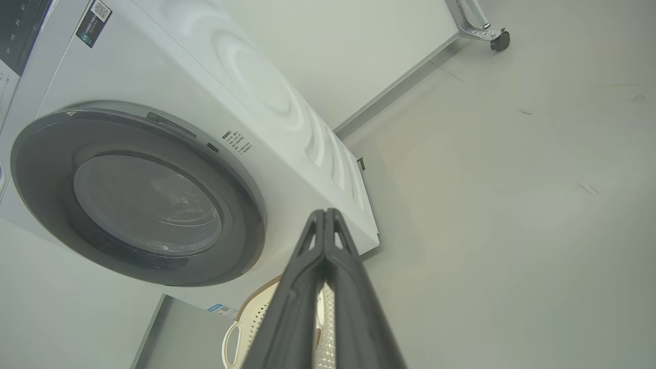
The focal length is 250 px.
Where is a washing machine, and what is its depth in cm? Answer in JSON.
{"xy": [174, 159], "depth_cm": 42.4}
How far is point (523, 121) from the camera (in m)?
0.62
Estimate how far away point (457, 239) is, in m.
0.55
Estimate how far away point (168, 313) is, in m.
1.38
